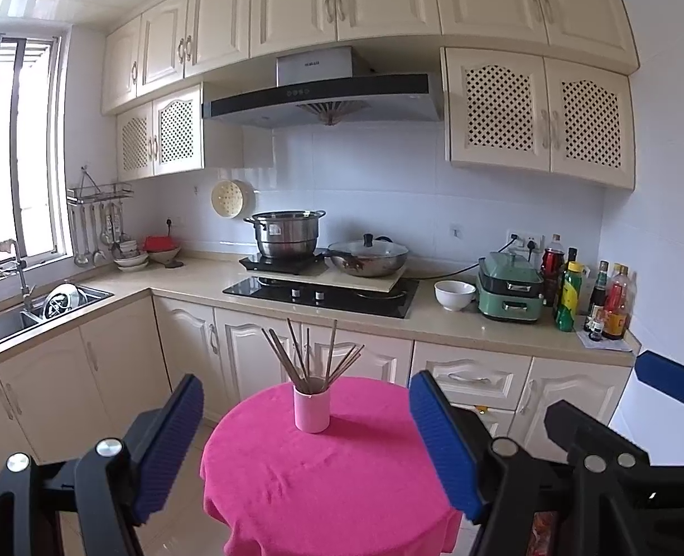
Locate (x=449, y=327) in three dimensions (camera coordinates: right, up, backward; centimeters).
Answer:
(36.0, -16.0, -109.2)

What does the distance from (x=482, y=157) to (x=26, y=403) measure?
6.317 ft

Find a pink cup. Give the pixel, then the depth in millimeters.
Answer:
[312, 410], 707 millimeters

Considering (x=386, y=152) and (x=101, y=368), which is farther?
(x=386, y=152)

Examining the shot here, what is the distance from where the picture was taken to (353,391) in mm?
889

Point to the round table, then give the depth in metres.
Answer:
(330, 497), 0.544 metres

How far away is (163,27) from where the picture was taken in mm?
1223

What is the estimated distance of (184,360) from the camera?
1.530 m

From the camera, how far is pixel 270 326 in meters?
1.274

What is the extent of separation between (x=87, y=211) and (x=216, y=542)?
1843 millimetres

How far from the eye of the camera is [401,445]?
26.97 inches

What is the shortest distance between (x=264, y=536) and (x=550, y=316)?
121.8cm

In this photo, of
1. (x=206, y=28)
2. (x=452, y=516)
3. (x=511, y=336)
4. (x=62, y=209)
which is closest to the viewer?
(x=452, y=516)

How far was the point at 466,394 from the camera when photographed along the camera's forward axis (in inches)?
42.19

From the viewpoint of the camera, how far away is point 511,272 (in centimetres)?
108.9

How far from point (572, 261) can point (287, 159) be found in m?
1.398

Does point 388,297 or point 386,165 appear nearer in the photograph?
point 388,297

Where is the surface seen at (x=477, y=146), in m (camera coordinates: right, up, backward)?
(0.487, 0.462, -1.088)

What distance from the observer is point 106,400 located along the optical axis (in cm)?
121.8
